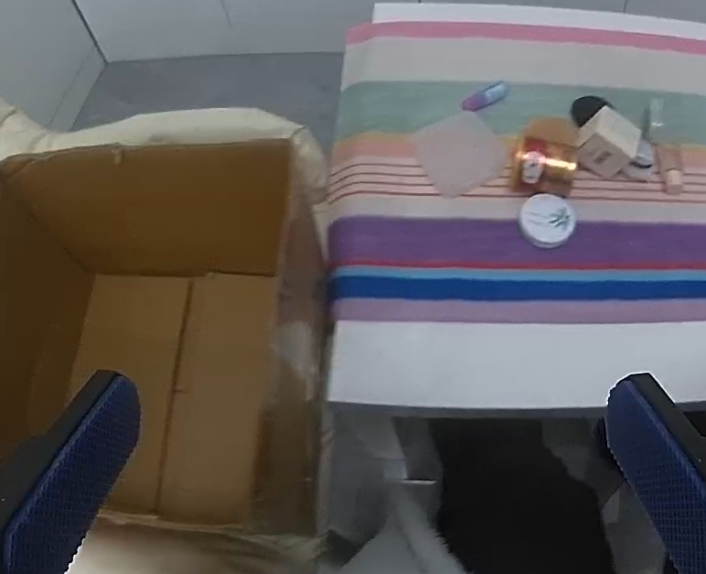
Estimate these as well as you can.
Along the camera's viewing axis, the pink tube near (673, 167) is 547 millimeters out.
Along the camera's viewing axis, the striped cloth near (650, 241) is 518 millimeters out.
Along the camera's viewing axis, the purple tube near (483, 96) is 601 millimeters out.
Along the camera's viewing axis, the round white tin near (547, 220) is 532 millimeters out.
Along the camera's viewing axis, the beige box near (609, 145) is 512 millimeters out.
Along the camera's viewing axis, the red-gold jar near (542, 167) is 513 millimeters out.
